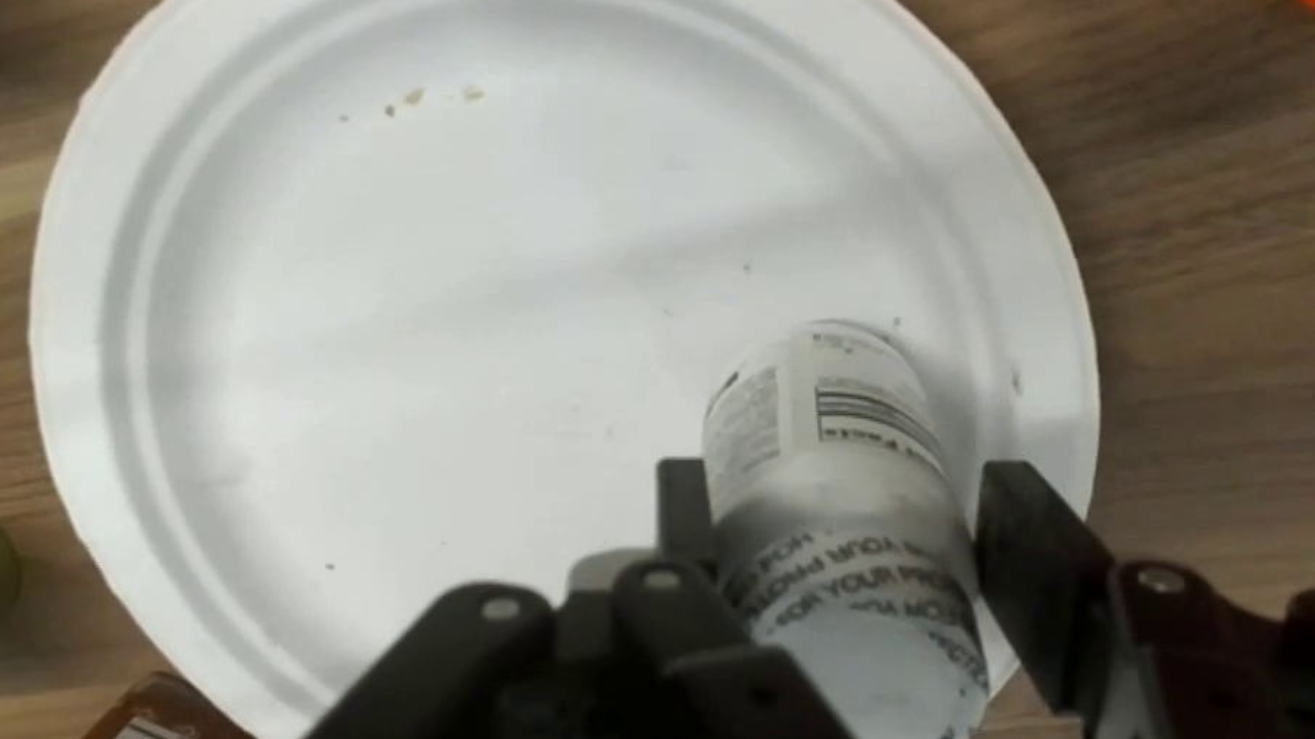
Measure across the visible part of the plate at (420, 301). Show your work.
True size ≈ 21.4 cm
Opposite edges: (37, 404), (1002, 115)
Size in pixels = √((1002 - 37)² + (404 - 115)²) = 1007 px
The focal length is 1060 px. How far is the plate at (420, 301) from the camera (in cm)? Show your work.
Depth = focal length · true size / size in pixels = 1060 · 21.4 / 1007 = 22.5 cm
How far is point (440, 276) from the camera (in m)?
0.230
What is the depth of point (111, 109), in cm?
21.6
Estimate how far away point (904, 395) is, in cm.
19.2
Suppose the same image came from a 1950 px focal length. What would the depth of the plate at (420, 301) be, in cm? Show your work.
Depth = focal length · true size / size in pixels = 1950 · 21.4 / 1007 = 41.4 cm
